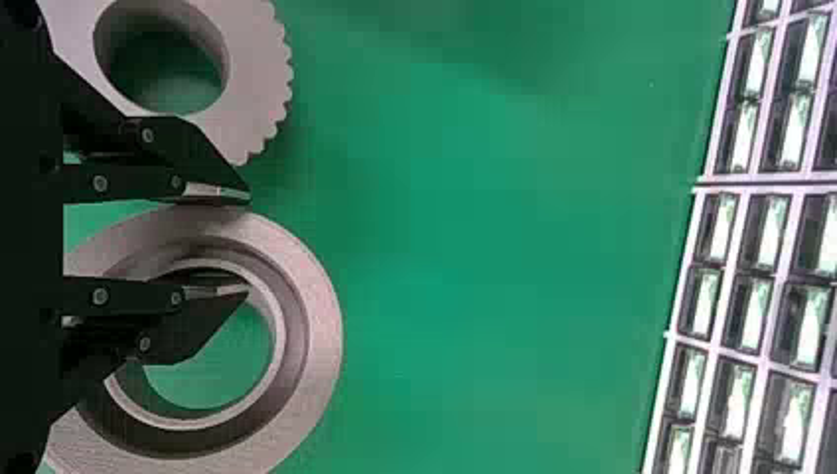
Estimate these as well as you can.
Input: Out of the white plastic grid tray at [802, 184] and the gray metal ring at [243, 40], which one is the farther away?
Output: white plastic grid tray
